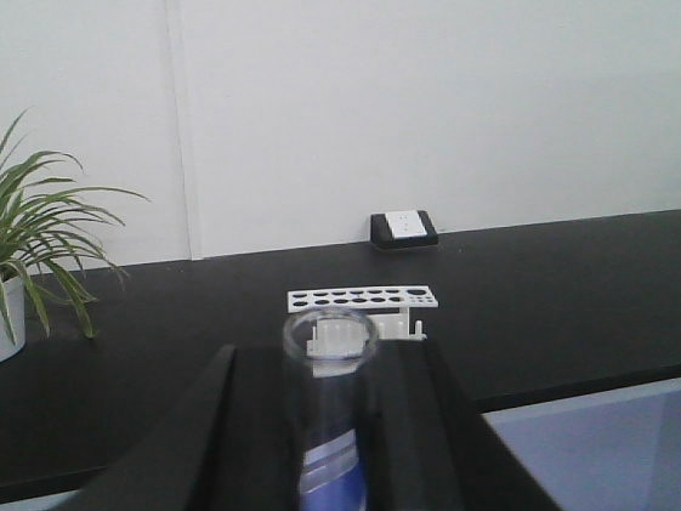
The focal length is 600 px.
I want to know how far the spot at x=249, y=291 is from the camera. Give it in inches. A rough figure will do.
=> roughly 46 in
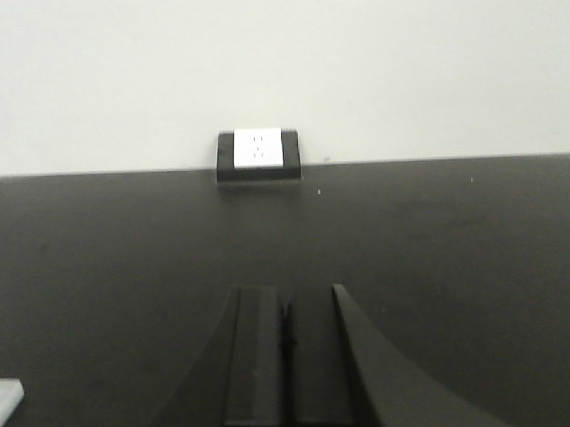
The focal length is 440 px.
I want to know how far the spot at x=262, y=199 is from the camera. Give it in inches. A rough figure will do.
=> roughly 27 in
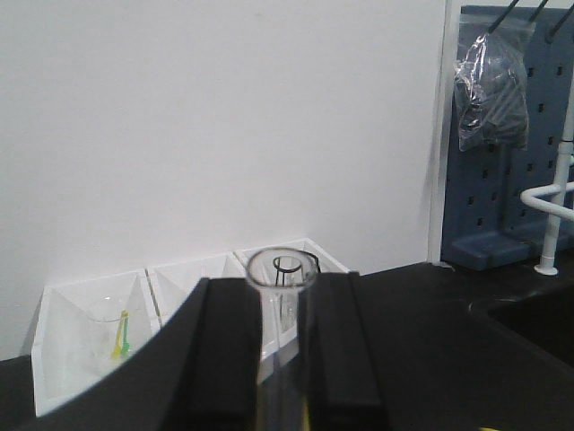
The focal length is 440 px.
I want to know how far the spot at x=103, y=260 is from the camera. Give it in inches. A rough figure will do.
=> roughly 29 in
